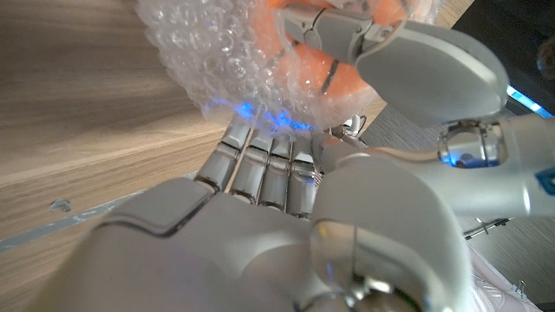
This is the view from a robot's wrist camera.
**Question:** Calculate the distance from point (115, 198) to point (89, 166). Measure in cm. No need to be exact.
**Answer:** 6 cm

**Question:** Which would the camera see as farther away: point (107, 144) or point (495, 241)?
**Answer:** point (495, 241)

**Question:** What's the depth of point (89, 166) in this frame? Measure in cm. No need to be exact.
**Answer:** 17 cm

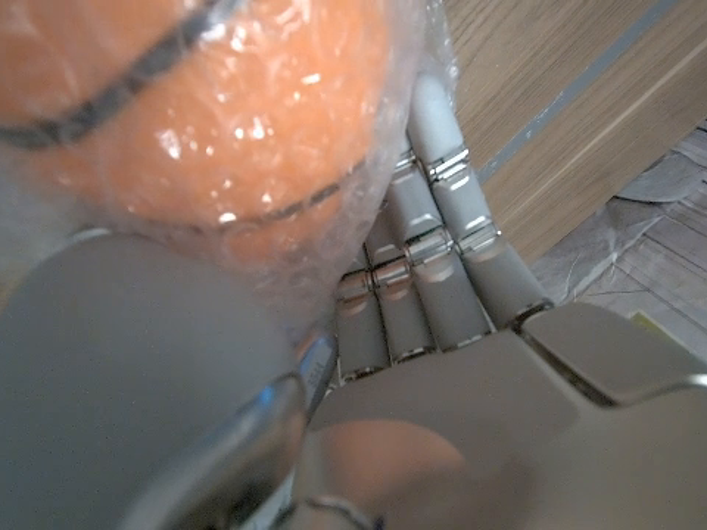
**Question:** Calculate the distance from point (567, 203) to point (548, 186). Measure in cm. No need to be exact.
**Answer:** 6 cm

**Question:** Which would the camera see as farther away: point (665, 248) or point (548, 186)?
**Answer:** point (665, 248)

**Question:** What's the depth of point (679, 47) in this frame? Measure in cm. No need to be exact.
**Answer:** 24 cm

